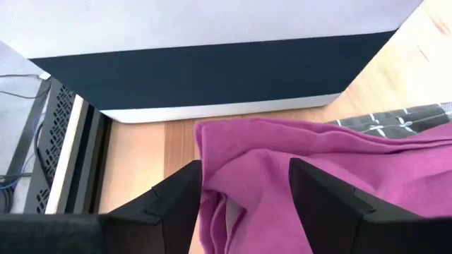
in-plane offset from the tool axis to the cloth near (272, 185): 2 centimeters to the right and 4 centimeters down
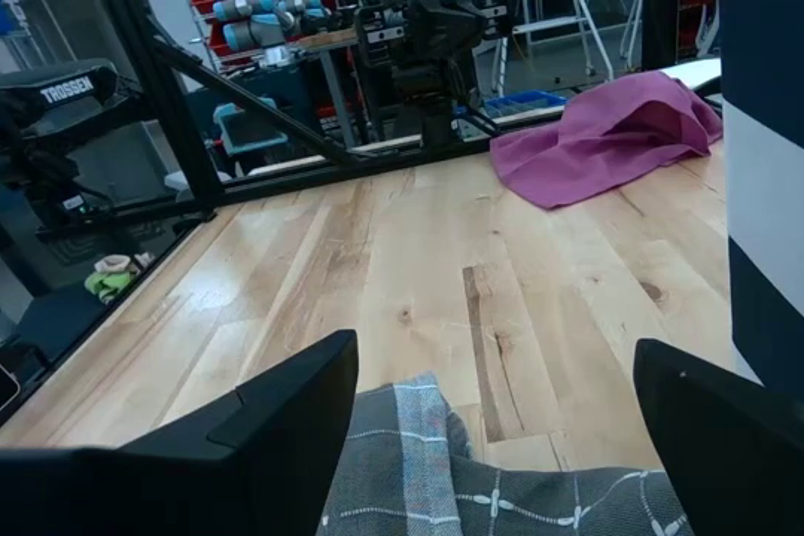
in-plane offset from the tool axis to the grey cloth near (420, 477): 2 centimeters to the left and 9 centimeters down
